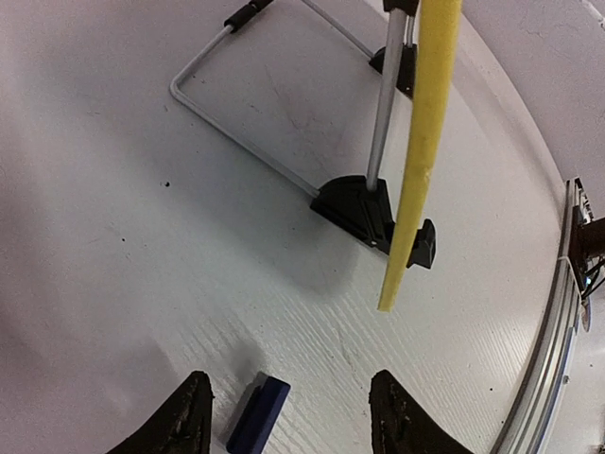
With respect to the gripper tips, the lateral displacement of the dark blue marker cap is 1.6 cm to the left.
In my own camera frame, to point at the dark blue marker cap I have to go down.
The approach-axis offset between the TCP and the dark blue marker cap is 0.8 cm.
